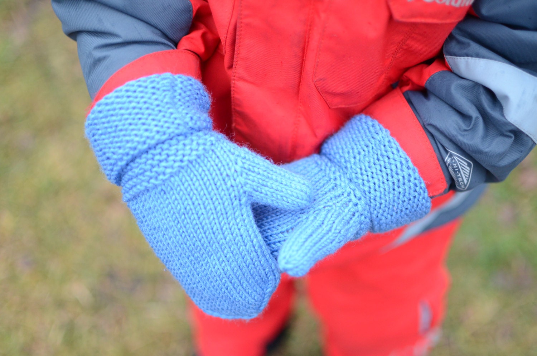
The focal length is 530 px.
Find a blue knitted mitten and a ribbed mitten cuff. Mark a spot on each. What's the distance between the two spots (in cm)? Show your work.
Blue knitted mitten: at (193, 190), depth ≈ 34.2 cm
Ribbed mitten cuff: at (148, 126), depth ≈ 33.7 cm
Gap in the image plane ≈ 4.9 cm
Depth gap = 34.2 - 33.7 = 0.5 cm
Straight-line distance = √(gap in the image plane² + depth gap²) = √(4.9² + 0.5²) = 4.9 cm
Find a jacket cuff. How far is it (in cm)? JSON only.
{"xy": [152, 67], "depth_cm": 35.4}
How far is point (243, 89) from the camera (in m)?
0.371
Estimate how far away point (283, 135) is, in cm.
39.1
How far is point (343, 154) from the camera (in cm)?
37.5
